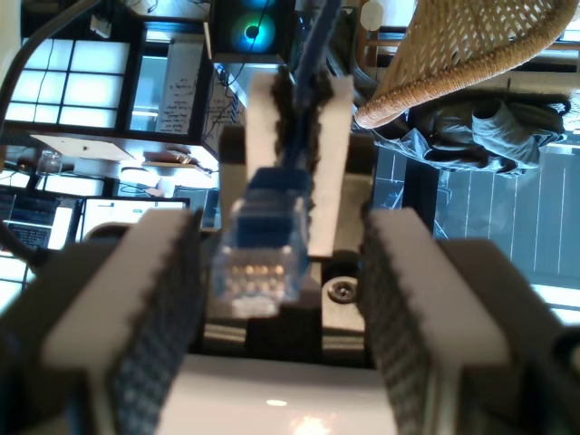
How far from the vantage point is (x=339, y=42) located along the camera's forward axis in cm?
183.1

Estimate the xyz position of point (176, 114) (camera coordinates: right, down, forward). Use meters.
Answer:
(-0.504, -0.482, 2.502)

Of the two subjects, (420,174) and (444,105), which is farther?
(420,174)

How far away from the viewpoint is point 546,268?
9.702 ft

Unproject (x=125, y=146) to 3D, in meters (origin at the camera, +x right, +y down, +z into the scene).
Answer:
(-0.515, -0.238, 1.758)

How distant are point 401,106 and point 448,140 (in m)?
0.80

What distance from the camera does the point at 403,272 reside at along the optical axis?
81 mm

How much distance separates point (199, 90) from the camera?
171.5 cm

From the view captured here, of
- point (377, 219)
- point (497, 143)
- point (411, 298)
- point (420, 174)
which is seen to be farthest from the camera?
point (420, 174)

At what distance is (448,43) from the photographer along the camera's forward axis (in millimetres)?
1140

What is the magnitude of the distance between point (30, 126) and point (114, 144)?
26.3cm

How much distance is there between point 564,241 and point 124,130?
235.5 centimetres

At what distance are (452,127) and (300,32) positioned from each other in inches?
23.53

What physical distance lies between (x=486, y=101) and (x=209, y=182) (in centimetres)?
100.2

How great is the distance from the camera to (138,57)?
2.49m

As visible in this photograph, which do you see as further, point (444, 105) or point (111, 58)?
point (111, 58)

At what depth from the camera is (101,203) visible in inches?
86.85

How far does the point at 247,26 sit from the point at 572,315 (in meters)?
2.28

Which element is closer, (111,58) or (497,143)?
(497,143)

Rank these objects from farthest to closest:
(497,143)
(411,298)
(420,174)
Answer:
1. (420,174)
2. (497,143)
3. (411,298)

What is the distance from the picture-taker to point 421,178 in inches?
109.56

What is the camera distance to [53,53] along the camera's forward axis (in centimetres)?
252.2

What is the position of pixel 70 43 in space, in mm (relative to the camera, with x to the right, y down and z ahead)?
(-984, -806, 2520)
